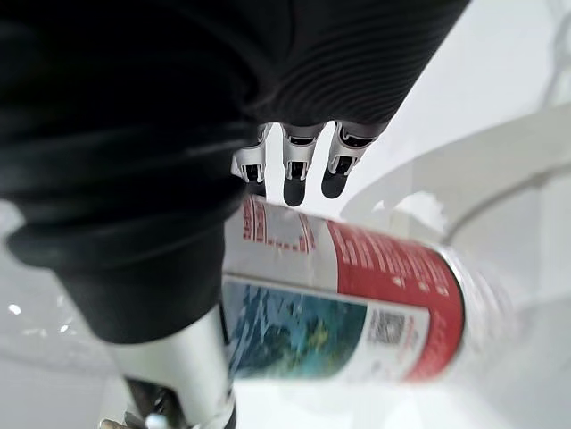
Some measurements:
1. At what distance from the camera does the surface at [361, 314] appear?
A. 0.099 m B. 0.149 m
A.
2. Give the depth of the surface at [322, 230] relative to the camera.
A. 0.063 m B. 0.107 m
B.
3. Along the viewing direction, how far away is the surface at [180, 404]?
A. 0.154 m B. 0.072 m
B.
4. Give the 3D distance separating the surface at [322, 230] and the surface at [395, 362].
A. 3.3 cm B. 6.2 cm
B.
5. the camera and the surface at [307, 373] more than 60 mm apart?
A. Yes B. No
A.
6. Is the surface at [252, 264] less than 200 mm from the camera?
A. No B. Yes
B.
